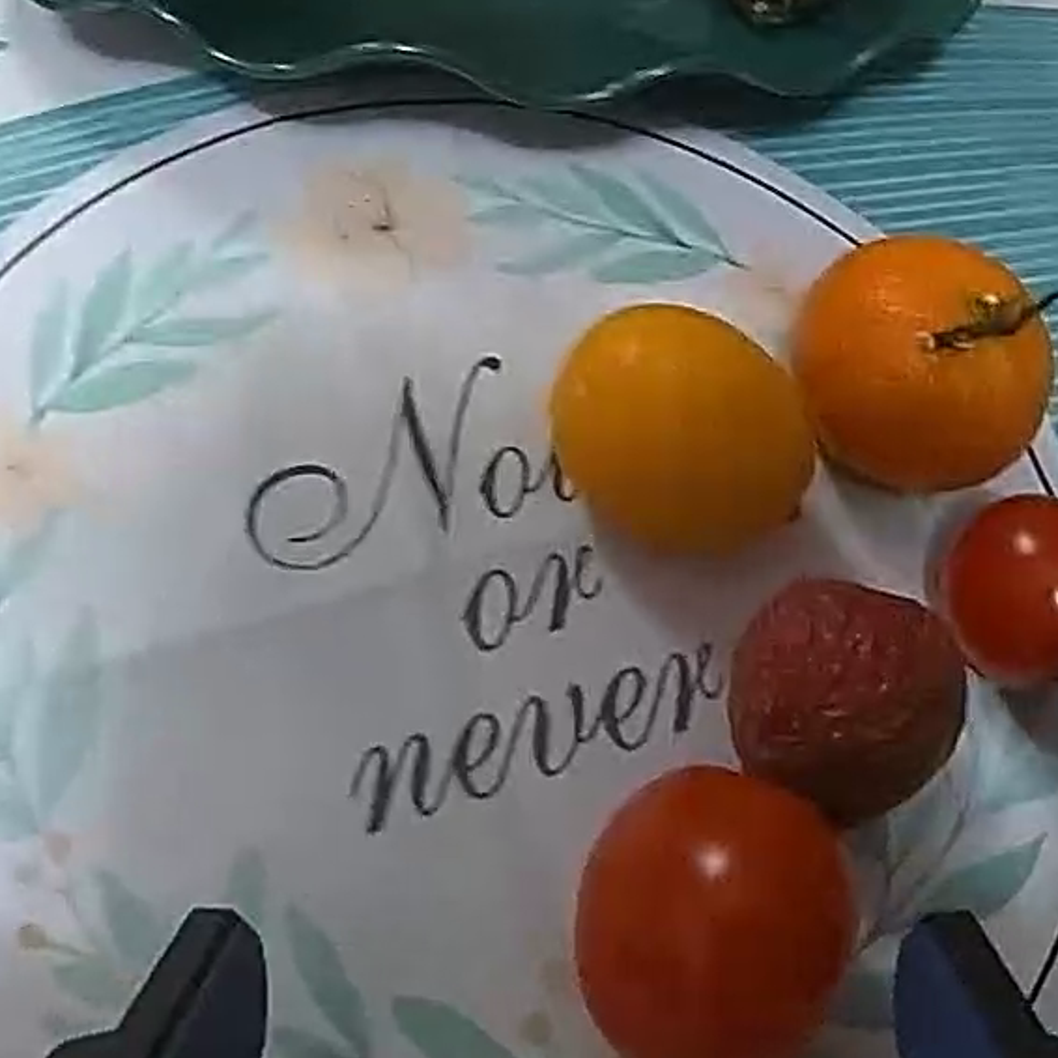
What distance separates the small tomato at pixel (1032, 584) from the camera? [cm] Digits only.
14.9

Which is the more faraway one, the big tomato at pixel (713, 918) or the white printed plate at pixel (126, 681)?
white printed plate

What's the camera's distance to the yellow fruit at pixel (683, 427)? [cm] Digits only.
14.2

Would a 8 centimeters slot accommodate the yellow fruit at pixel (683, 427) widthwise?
yes

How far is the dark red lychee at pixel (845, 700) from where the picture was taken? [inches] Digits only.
5.2

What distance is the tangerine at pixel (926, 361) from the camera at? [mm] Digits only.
148

